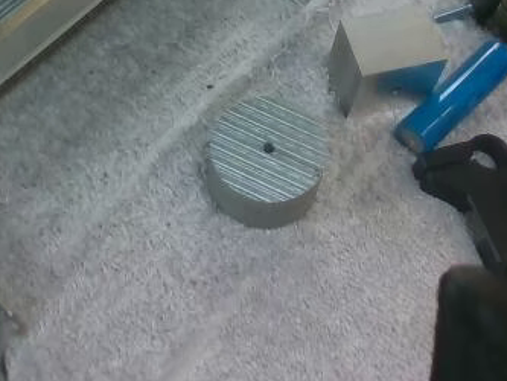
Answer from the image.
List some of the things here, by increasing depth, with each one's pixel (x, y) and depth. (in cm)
- metal plate with holes: [264, 165], 38.2 cm
- silver metal cube: [399, 51], 39.9 cm

